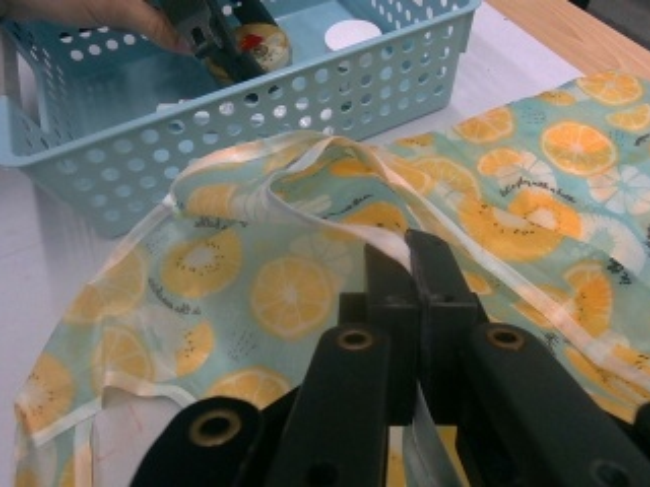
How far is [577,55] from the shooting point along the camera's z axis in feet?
1.259

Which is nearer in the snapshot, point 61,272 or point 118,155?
point 118,155

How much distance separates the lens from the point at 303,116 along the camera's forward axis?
283 mm

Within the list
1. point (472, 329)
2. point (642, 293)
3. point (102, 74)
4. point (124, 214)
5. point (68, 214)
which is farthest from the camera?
point (102, 74)

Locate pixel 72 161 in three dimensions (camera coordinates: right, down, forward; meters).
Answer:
(-0.131, -0.043, 0.241)

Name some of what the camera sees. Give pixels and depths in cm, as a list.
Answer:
- soft bag [586,203]: 26.9 cm

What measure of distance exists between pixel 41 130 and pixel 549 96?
0.352m

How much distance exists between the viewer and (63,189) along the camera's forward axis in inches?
10.00

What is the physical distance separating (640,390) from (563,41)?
13.20 inches

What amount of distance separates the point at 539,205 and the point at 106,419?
27.6 centimetres

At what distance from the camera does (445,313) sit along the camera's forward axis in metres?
0.079

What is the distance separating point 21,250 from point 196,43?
179 mm

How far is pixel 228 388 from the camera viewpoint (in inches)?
9.28

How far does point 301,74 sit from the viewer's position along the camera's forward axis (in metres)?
0.256

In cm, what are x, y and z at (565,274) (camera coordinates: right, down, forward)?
(13.6, 1.8, 23.7)

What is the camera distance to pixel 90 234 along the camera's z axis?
0.309 m

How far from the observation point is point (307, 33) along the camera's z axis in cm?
41.2

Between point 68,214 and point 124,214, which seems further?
point 68,214
